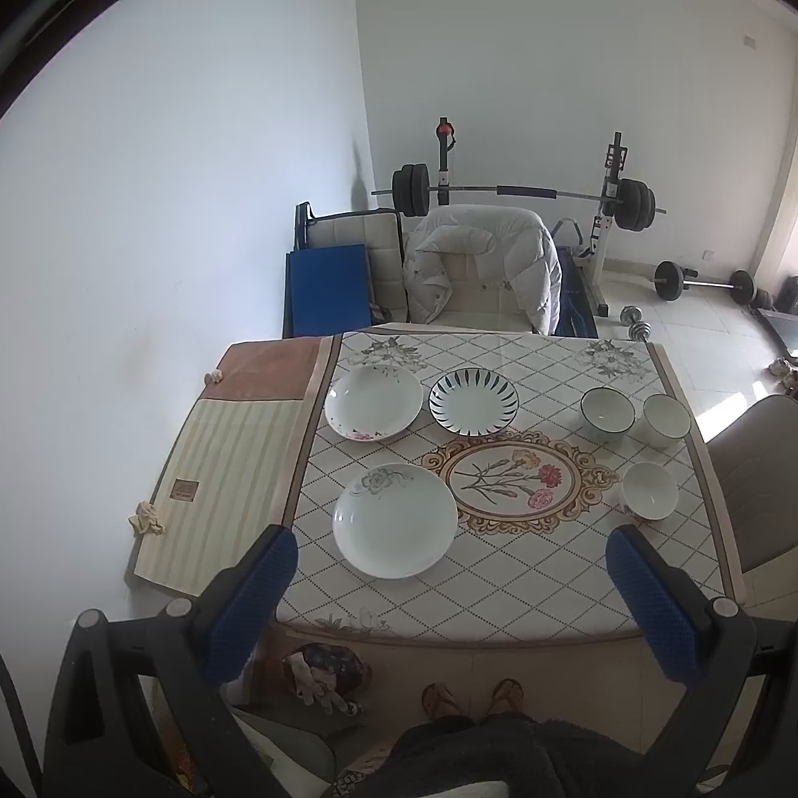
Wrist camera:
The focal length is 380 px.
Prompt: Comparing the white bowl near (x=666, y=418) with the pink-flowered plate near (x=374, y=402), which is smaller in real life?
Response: the white bowl

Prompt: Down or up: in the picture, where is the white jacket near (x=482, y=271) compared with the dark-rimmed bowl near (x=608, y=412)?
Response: up

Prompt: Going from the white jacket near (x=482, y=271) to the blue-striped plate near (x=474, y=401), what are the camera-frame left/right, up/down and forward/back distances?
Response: left: 6.8 cm, down: 51.8 cm and back: 53.4 cm

